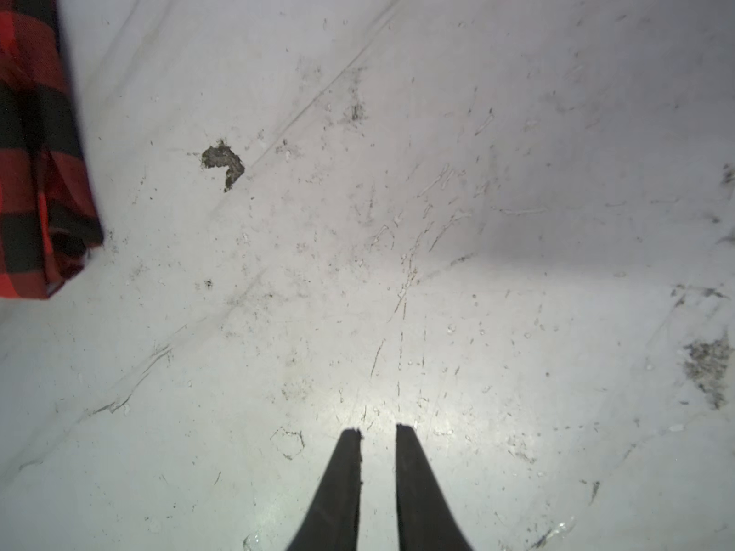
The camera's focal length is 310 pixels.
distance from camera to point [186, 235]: 20.6 cm
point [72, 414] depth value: 28.0 cm
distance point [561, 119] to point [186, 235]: 21.9 cm
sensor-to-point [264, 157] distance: 17.8 cm
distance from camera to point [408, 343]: 16.5 cm
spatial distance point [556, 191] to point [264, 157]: 15.1 cm
